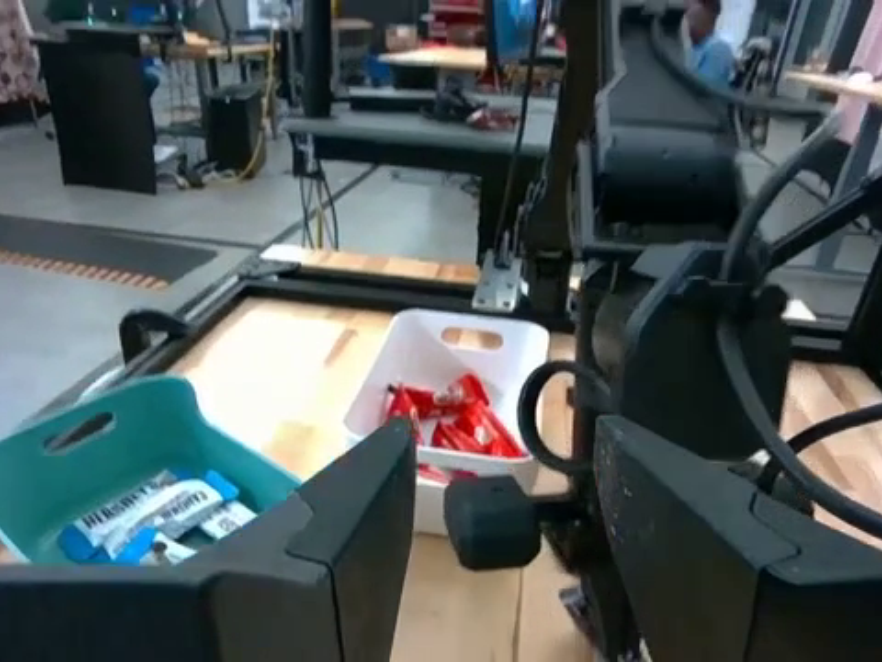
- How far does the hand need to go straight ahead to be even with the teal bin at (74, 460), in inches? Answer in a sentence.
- Looking down the gripper's axis, the fingertips are behind the teal bin at (74, 460) by 9.7 in.
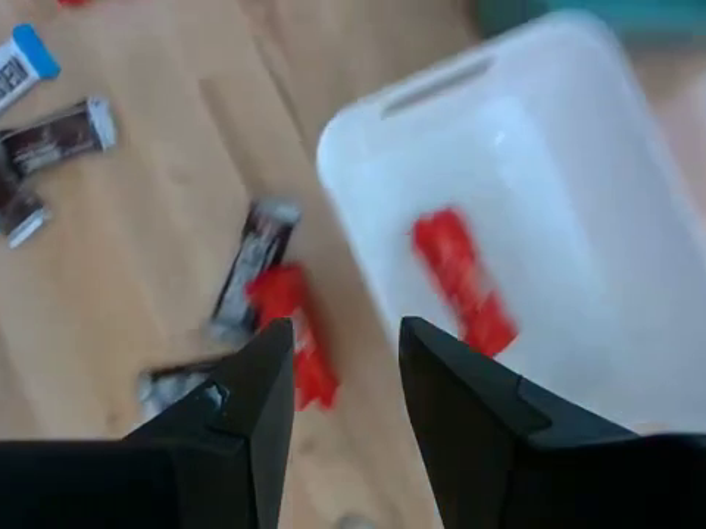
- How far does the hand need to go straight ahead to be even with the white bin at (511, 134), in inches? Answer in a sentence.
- Looking down the gripper's axis, the fingertips are behind the white bin at (511, 134) by 7.5 in.
